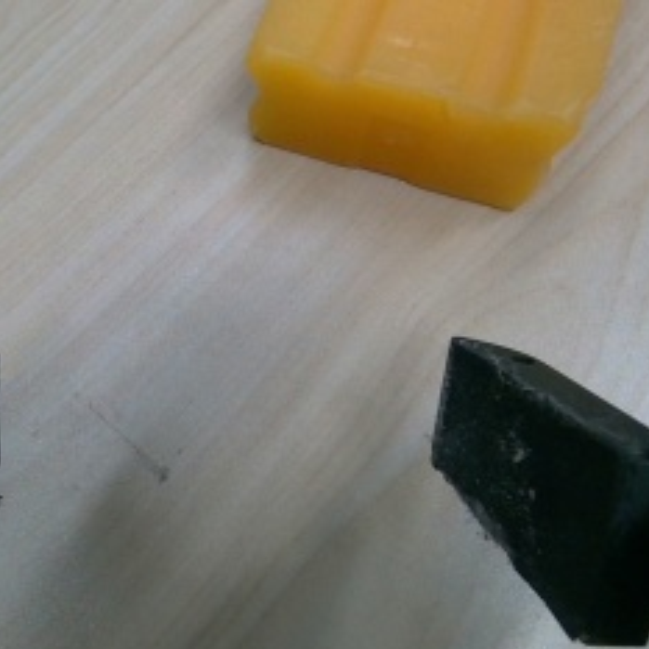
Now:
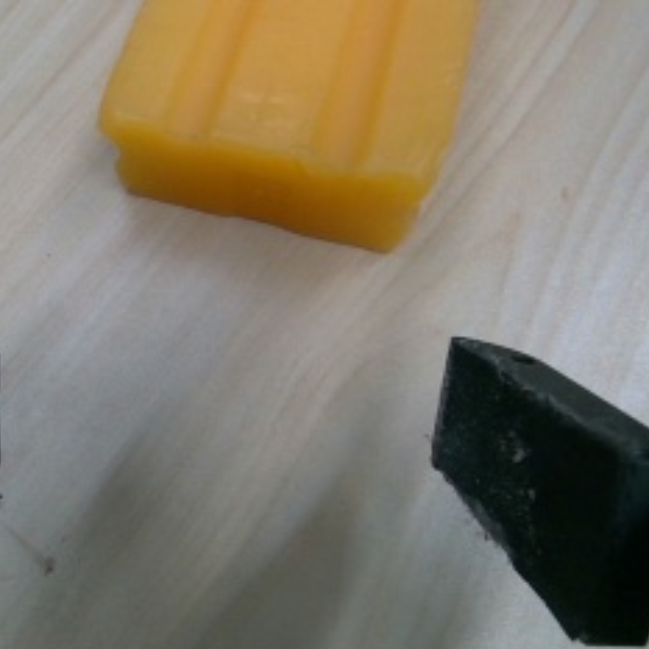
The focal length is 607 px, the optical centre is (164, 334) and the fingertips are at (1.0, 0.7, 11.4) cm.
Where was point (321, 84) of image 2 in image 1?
[469, 32]
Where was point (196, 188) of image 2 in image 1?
[328, 134]
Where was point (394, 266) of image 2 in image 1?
[516, 224]
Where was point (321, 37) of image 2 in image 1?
out of view
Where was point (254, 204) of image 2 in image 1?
[383, 154]
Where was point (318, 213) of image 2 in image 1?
[449, 163]
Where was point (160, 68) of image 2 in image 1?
[311, 11]
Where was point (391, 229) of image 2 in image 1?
[521, 183]
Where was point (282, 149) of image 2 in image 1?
[431, 88]
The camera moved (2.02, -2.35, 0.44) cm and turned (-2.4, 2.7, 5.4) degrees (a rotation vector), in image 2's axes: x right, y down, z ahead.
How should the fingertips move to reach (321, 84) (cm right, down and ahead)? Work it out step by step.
In image 1: (469, 32)
Lens distortion: small
Corrected for the turn = (469, 32) rotated by (2.4, -2.7, -5.4) degrees = (410, -20)
Disparity in y = -20 - 84 = -104 px
Pixels from centre = -20 - 334 = -354 px
Depth = (focal length * move down - pixels from centre * move ahead) / disparity = (607 * (-2.35) - (-354) * 0.44) / (-104) = (-1426.45 - (-155.76)) / (-104) = -1270.69 / (-104) = 12.2 cm
Right of the camera = (x - centre x) * depth / focal length = (321 - 164) * 12.2 / 607 = 3.2 cm
Down from the camera = (y - centre y) * depth / focal length = (84 - 334) * 12.2 / 607 = -5.0 cm
Offset = (right, down, depth) - fingertips = (3.2, -5.0, 12.2) - (1.0, 0.7, 11.4) = (2.2, -5.7, 0.8) cm
If I closed now, would that point be between the fingertips? no
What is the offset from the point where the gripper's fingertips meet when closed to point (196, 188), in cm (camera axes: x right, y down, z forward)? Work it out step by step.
In image 1: (328, 134)
Lens distortion: small
Corrected for the turn = (328, 134) rotated by (2.4, -2.7, -5.4) degrees = (279, 94)
Disparity in y = 94 - 188 = -94 px
Pixels from centre = 94 - 334 = -240 px
Depth = (focal length * move down - pixels from centre * move ahead) / disparity = (607 * (-2.35) - (-240) * 0.44) / (-94) = (-1426.45 - (-105.6)) / (-94) = -1320.85 / (-94) = 14.1 cm
Right of the camera = (x - centre x) * depth / focal length = (196 - 164) * 14.1 / 607 = 0.7 cm
Down from the camera = (y - centre y) * depth / focal length = (188 - 334) * 14.1 / 607 = -3.4 cm
Offset = (right, down, depth) - fingertips = (0.7, -3.4, 14.1) - (1.0, 0.7, 11.4) = (-0.3, -4.1, 2.7) cm
If I closed now, would that point be between the fingertips? no
